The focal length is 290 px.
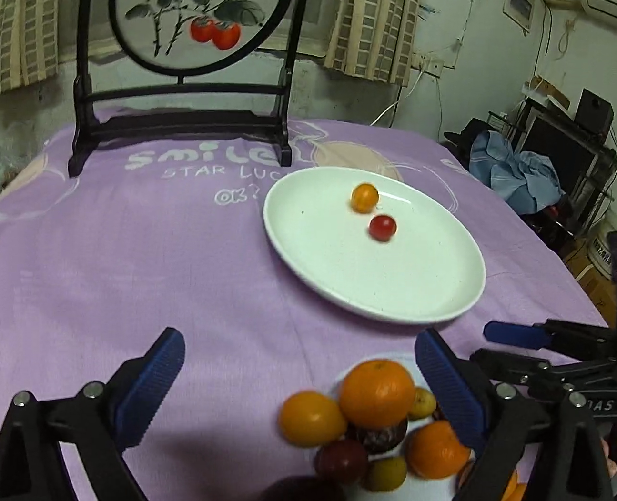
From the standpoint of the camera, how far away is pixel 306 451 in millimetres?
155

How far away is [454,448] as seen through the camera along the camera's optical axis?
0.137 meters

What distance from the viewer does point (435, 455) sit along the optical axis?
0.135m

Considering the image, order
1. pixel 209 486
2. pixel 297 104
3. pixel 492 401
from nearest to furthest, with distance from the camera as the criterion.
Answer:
pixel 492 401 < pixel 209 486 < pixel 297 104

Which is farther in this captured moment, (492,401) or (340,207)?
(340,207)

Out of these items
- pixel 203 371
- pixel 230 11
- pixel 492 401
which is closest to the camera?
pixel 492 401

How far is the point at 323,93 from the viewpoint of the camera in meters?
1.026

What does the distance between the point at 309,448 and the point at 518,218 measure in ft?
1.855

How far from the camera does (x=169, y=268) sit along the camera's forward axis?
0.242 meters

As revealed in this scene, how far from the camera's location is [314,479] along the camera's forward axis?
0.419 ft

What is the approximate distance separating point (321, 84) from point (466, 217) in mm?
851

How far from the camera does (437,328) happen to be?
0.826ft

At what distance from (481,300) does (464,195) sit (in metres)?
0.257

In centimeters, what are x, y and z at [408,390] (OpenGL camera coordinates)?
(5.7, -7.9, -14.6)

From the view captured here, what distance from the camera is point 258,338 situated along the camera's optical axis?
21.2cm

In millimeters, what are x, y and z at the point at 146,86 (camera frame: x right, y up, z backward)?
(-249, 253, -350)

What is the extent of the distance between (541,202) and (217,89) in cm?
108.0

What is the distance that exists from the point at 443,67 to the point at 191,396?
1.459 metres

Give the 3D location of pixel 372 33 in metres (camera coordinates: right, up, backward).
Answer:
(0.211, 0.691, -0.730)

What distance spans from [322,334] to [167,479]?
0.524 ft

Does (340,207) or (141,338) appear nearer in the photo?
(141,338)

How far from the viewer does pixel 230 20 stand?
0.303m
